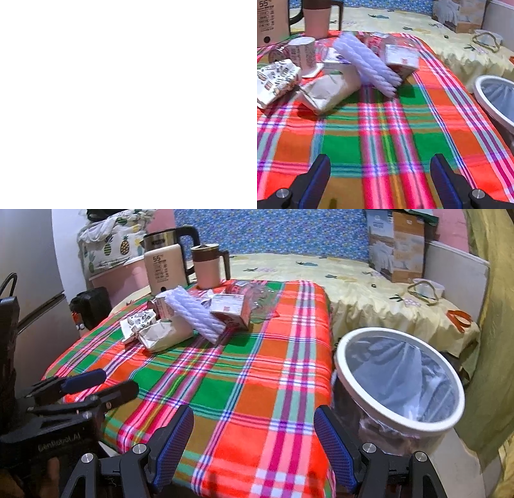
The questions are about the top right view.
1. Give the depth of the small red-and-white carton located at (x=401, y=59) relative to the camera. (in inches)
Roughly 10.4 in.
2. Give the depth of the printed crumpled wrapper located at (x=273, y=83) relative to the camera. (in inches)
Roughly 9.5 in.
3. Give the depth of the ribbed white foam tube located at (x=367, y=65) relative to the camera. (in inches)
Roughly 9.4 in.
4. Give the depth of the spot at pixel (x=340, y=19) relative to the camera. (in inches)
Roughly 18.5 in.
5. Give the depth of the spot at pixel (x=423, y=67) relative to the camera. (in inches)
Roughly 15.3 in.
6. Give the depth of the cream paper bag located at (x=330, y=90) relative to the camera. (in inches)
Roughly 8.7 in.
